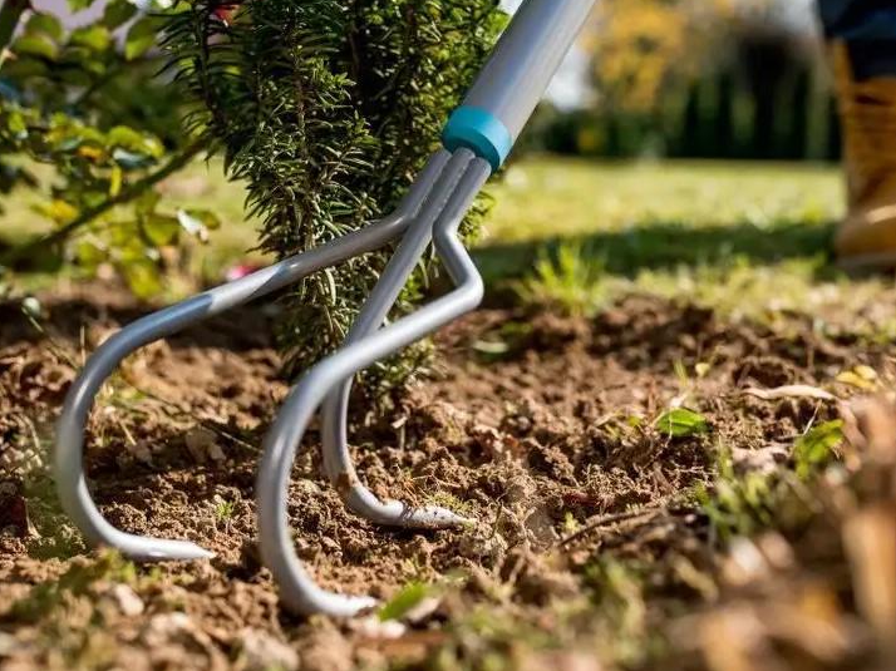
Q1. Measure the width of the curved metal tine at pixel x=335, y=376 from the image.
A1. 11 mm

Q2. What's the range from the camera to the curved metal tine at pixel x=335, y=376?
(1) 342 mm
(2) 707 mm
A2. 2

